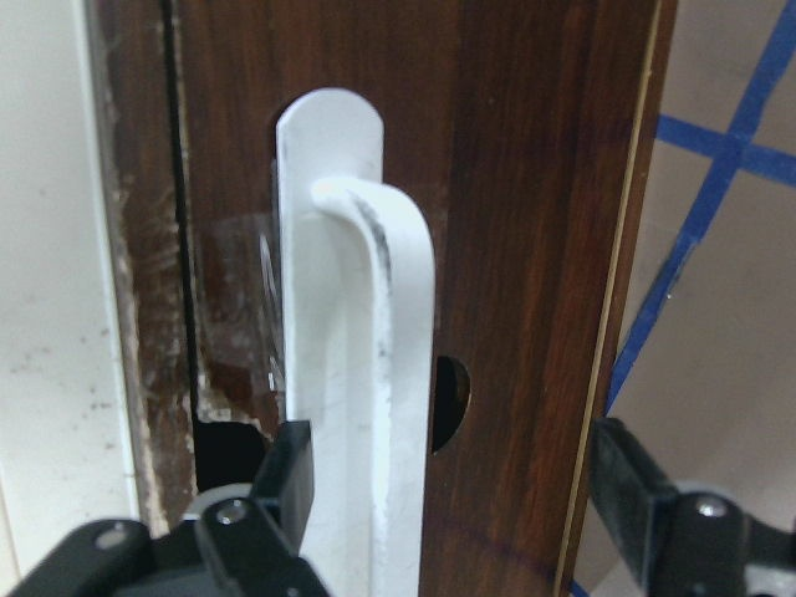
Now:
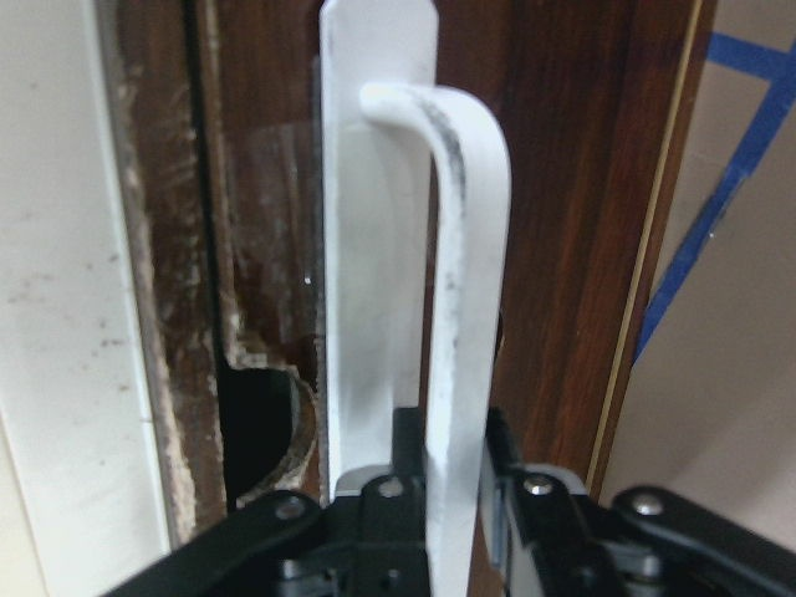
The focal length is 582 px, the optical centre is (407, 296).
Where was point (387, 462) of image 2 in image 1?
moved
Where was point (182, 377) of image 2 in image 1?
[162, 436]
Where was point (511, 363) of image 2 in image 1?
[479, 419]
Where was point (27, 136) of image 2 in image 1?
[34, 232]
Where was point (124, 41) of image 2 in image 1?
[118, 155]
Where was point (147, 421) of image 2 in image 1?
[130, 476]
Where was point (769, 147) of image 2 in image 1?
[714, 217]
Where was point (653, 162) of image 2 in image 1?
[610, 230]
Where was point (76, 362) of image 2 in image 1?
[68, 424]
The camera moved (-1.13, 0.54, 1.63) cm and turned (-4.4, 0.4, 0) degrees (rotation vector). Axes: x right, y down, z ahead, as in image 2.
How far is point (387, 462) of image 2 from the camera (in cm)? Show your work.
In image 1: it moved, so can't triangulate
Depth ≈ 12.2 cm
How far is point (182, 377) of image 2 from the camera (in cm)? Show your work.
In image 1: (162, 436)
Lens distortion: small
Without the rotation = (162, 436) rotated by (4.4, -0.4, 0) degrees = (161, 390)
Shift in x = 161 − 182 = -21 px
Pixels from centre = 161 − 407 = -246 px
Depth = (focal length × move right − pixels from centre × move ahead) ÷ shift = (582 × (-1.13) − (-246) × 1.63) ÷ (-21) = (-657.66 − (-400.98)) ÷ (-21) = -256.68 ÷ (-21) = 12.2 cm
